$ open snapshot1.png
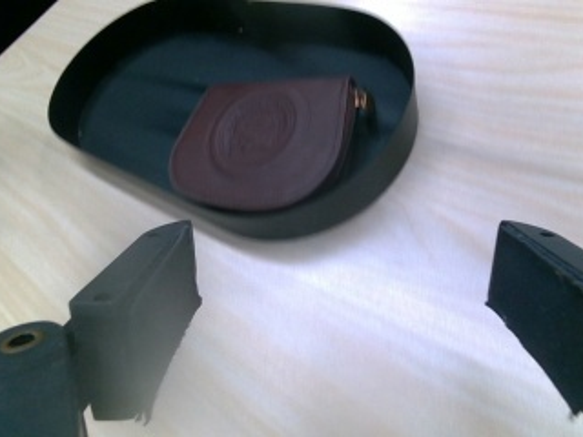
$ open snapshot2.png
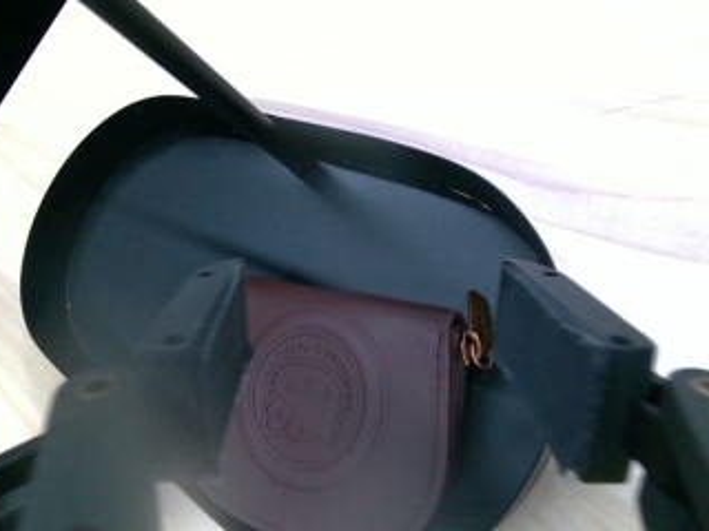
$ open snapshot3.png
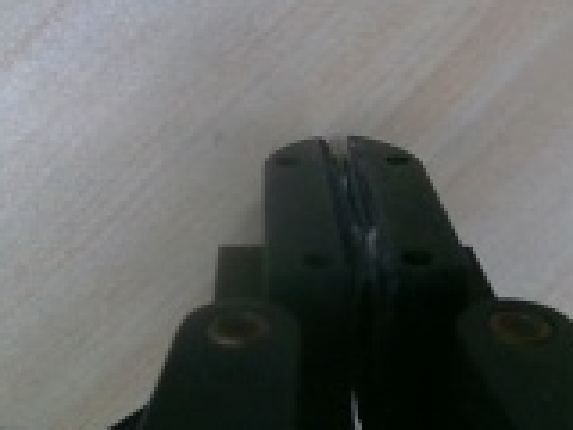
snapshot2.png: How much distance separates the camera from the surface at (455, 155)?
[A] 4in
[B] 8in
B
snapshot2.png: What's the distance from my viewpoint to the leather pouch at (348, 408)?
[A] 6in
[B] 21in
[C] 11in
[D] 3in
A
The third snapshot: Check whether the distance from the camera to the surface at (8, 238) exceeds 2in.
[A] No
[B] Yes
B
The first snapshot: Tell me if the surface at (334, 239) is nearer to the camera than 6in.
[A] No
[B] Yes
A
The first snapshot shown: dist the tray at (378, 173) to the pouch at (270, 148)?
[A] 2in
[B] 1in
A
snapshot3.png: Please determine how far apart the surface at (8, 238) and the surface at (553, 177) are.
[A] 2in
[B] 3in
B
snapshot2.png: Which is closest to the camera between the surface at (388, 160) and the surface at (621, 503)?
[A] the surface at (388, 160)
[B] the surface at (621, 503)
B
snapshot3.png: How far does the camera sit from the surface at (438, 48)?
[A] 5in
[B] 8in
A
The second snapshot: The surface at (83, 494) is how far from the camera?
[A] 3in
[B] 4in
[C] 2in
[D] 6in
C
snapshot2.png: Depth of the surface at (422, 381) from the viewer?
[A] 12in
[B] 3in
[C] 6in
C
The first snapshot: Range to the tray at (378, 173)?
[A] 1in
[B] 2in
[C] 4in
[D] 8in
D
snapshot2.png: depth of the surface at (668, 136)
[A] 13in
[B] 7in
B
